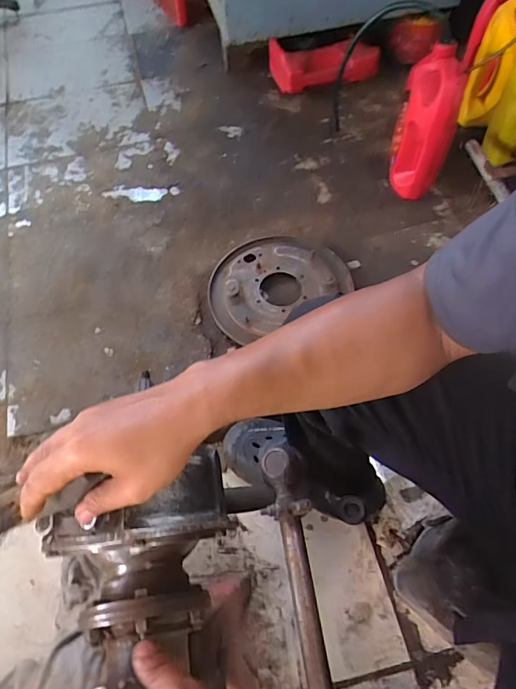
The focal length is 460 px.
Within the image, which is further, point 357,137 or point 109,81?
point 109,81

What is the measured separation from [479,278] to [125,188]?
101.7 cm

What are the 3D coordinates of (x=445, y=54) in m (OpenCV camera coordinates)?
(0.325, -0.504, 0.800)

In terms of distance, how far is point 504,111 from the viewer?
2.921 ft

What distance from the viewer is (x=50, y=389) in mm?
884

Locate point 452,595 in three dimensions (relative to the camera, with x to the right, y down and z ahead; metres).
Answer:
(0.220, 0.283, 0.519)

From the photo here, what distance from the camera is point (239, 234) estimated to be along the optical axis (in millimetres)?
1030

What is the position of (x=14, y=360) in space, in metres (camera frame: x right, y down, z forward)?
(-0.485, 0.032, 0.916)

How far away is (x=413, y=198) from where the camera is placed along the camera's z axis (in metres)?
1.008

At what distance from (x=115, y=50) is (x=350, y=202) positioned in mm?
907

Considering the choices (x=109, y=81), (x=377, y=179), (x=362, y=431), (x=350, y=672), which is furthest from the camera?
(x=109, y=81)

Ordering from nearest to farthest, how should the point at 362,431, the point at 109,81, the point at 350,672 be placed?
the point at 362,431 → the point at 350,672 → the point at 109,81

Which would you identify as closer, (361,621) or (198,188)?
(361,621)

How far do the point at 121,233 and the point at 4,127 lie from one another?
55.4cm

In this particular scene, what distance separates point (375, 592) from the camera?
0.704 metres

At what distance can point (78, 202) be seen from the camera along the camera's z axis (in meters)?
1.138

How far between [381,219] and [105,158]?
0.746m

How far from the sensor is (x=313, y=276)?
0.934 m

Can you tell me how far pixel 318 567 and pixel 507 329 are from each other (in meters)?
0.548

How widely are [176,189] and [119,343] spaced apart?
1.415ft

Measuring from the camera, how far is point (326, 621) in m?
0.684

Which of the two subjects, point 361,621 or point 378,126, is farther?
point 378,126

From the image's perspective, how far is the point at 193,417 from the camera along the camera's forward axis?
1.043ft
